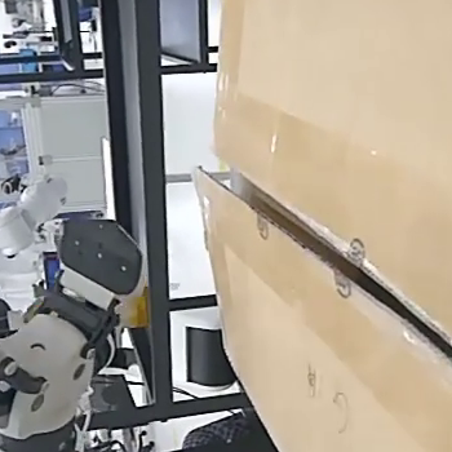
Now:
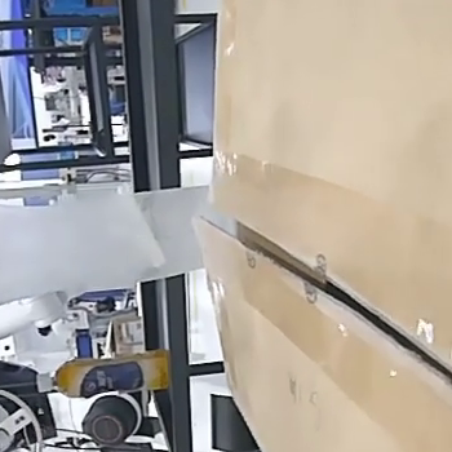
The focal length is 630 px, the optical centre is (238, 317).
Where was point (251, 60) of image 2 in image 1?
out of view
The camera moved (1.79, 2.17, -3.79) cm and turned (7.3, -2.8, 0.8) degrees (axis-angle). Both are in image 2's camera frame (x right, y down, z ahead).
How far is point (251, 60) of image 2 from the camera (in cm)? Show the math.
In image 1: out of view, so can't triangulate
Depth by eye ≈ 25.7 cm
